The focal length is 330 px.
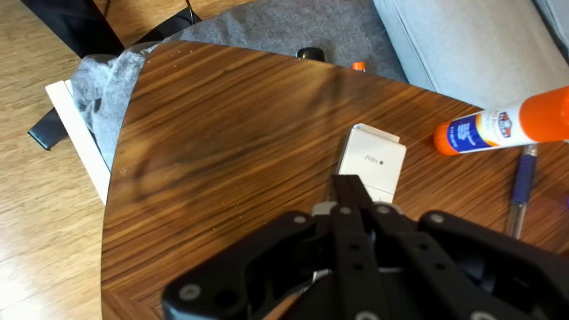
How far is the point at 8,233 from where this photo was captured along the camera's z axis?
101.7 cm

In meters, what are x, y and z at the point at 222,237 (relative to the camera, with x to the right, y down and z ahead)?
(-0.044, 0.052, 0.225)

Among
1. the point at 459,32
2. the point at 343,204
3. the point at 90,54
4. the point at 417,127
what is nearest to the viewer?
the point at 343,204

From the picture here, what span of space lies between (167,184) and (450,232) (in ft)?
0.577

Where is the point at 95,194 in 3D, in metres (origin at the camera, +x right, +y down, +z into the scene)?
(-0.627, 0.106, 1.072)

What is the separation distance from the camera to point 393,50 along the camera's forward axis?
2.524 feet

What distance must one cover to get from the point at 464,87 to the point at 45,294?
129.3 cm

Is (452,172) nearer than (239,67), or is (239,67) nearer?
(239,67)

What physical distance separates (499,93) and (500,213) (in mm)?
464

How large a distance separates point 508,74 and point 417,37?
18.4cm

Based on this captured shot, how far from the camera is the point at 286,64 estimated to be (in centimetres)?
24.3

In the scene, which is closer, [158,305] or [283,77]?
[158,305]

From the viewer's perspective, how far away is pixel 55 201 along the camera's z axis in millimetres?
1050

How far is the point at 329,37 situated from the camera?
29.58 inches

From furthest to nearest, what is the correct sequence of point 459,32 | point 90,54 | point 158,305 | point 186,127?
point 90,54 → point 459,32 → point 186,127 → point 158,305

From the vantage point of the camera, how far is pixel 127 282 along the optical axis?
0.697 ft

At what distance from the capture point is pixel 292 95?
0.793 feet

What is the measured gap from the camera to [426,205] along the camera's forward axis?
25.4 centimetres

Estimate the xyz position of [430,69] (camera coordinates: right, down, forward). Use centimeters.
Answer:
(29.5, -19.1, 67.3)

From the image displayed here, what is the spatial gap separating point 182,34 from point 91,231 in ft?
2.303

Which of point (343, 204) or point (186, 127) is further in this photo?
point (186, 127)

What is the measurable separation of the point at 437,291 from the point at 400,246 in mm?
21

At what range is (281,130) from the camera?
0.238 meters
